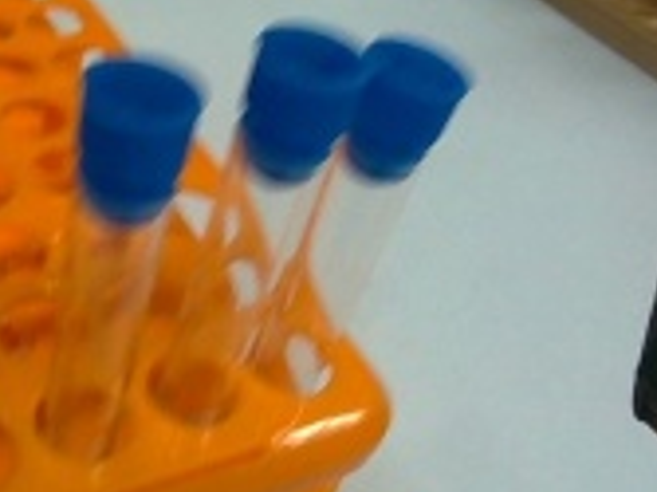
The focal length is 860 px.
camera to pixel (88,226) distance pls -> Roughly 11.7 centimetres.
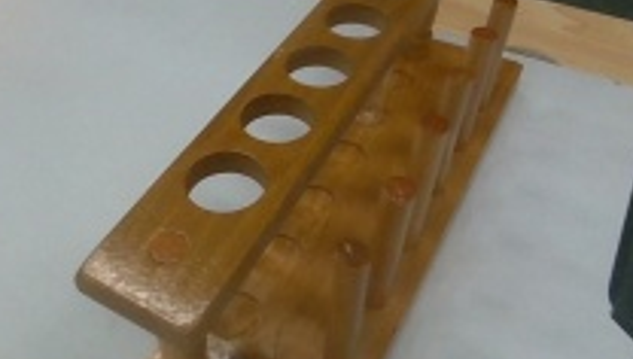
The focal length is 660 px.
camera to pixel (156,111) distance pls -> Roughly 32.9 centimetres.
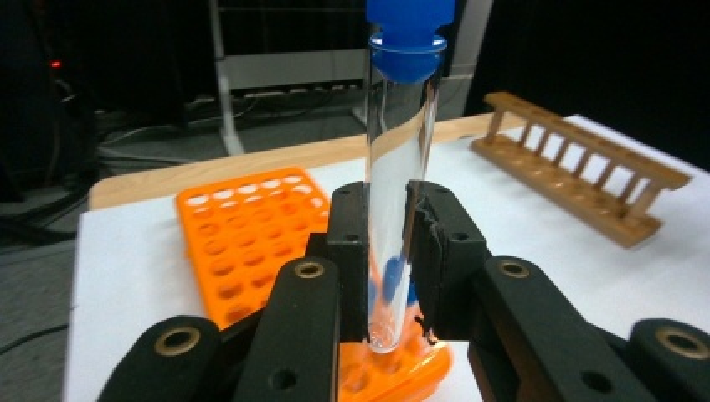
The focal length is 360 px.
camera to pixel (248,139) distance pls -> Roughly 181.3 centimetres.
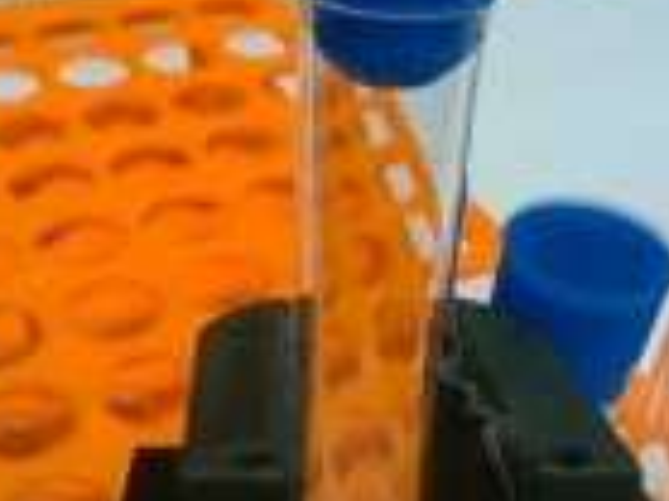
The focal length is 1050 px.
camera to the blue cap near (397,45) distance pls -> Roughly 6.5 centimetres.
